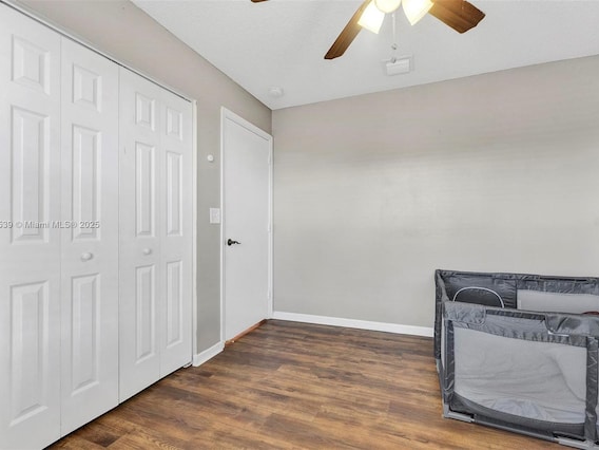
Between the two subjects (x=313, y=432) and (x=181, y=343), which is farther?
(x=181, y=343)

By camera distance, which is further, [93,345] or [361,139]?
[361,139]

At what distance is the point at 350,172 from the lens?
3271mm

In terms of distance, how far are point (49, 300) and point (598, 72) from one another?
168 inches

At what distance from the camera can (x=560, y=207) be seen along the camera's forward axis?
257cm

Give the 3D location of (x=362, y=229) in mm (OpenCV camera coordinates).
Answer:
(698, 52, 3217)

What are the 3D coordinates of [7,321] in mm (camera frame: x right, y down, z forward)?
(-1300, 430, 1305)

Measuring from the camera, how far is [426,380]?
214 centimetres

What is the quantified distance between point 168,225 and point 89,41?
1.17 metres

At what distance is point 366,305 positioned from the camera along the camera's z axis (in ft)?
10.5

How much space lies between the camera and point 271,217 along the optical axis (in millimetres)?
3602

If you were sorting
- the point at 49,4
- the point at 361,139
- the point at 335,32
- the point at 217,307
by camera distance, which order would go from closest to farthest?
1. the point at 49,4
2. the point at 335,32
3. the point at 217,307
4. the point at 361,139

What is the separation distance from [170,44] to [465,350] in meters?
2.86

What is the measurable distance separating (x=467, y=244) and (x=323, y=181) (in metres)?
1.64

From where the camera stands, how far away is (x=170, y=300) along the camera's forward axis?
218 cm

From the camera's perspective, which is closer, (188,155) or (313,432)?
(313,432)

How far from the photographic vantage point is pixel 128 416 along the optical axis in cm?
175

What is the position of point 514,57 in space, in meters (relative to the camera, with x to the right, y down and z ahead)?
(1.85, -1.44, 2.49)

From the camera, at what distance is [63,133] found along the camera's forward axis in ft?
4.96

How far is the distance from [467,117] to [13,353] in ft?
12.1

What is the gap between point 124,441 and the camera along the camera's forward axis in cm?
155

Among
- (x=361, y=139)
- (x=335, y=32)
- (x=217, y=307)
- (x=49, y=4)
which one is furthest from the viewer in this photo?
(x=361, y=139)

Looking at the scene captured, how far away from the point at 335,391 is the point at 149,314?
4.59 feet
